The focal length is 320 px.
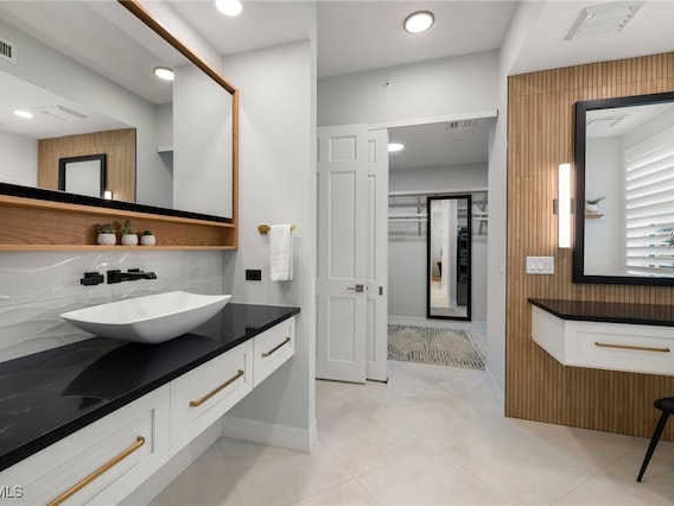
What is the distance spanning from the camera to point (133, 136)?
1.43m

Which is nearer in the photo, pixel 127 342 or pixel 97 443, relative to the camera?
pixel 97 443

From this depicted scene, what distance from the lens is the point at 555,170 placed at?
236 cm

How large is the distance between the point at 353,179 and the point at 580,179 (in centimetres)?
167

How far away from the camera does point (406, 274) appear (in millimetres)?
4991

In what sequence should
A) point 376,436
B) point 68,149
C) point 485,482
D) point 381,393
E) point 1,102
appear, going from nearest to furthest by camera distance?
point 1,102 → point 68,149 → point 485,482 → point 376,436 → point 381,393

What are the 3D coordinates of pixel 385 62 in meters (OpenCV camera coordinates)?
(0.41, -1.67, 2.82)

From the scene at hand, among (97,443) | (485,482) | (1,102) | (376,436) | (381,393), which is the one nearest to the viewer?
(97,443)

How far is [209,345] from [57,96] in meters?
1.07

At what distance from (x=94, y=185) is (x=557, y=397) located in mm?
3078

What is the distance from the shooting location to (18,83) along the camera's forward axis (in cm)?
100

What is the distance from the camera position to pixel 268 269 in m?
2.00

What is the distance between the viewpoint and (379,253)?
295 cm

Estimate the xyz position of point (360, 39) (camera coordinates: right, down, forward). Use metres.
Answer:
(0.17, -1.67, 2.51)

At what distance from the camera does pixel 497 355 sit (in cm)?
271

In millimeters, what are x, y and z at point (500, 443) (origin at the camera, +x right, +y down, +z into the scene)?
(1037, 1220, 2103)

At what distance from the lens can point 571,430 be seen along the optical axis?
2297 millimetres

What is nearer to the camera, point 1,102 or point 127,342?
point 1,102

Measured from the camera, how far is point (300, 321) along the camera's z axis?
198cm

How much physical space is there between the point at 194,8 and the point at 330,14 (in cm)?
99

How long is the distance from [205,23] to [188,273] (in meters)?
1.43

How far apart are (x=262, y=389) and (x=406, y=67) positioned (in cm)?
286

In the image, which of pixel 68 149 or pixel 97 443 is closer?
pixel 97 443
